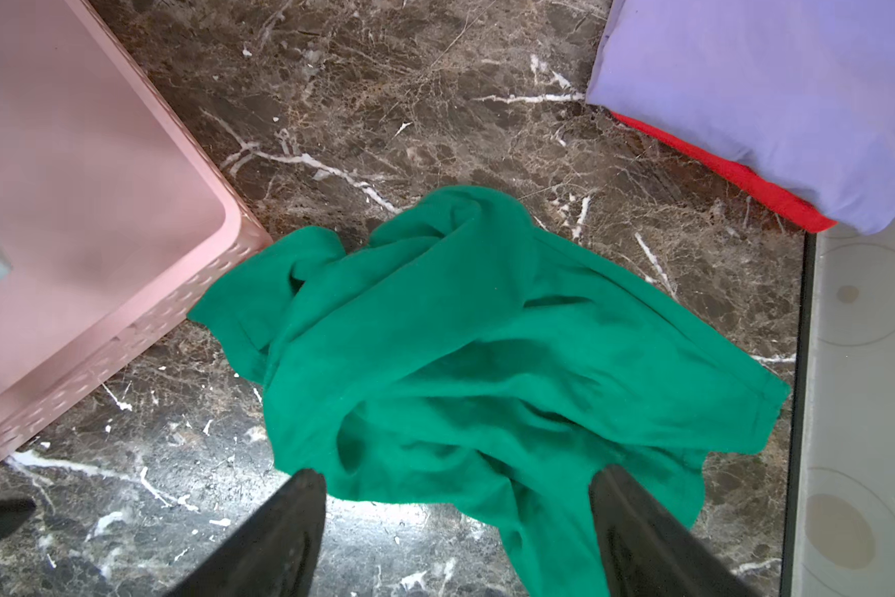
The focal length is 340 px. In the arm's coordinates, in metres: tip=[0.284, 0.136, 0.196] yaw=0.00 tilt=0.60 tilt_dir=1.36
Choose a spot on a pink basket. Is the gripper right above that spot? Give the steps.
Pink basket: pixel (111, 213)
Going straight down, the gripper lands at: (430, 397)
Offset right in the image: about -0.238 m
Offset up in the image: about 0.121 m
Image right, in the arm's axes = (cos(yaw), sin(yaw)) = (cos(0.00), sin(0.00)) = (1.000, 0.000)
Image up, in the arm's axes = (-sin(yaw), cos(yaw)) = (0.000, 1.000)
Move = offset right * image right + offset up * image up = -0.238 * (1.000, 0.000) + 0.121 * (0.000, 1.000) = (-0.238, 0.121) m
New position = tip + move = (0.284, 0.136) + (-0.238, 0.121) = (0.046, 0.257) m
Distance to move = sqrt((-0.238)^2 + 0.121^2) = 0.267 m
Lined up (within 0.02 m)? 0.267 >= 0.02, so no
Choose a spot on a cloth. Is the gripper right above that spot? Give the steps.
Cloth: pixel (410, 353)
Going straight down, the gripper lands at: (430, 397)
Offset right in the image: about -0.014 m
Offset up in the image: about 0.029 m
Image right, in the arm's axes = (cos(yaw), sin(yaw)) = (cos(0.00), sin(0.00)) = (1.000, 0.000)
Image up, in the arm's axes = (-sin(yaw), cos(yaw)) = (0.000, 1.000)
Move = offset right * image right + offset up * image up = -0.014 * (1.000, 0.000) + 0.029 * (0.000, 1.000) = (-0.014, 0.029) m
New position = tip + move = (0.284, 0.136) + (-0.014, 0.029) = (0.270, 0.165) m
Distance to move = sqrt((-0.014)^2 + 0.029^2) = 0.032 m
Lined up (within 0.02 m)? 0.032 >= 0.02, so no
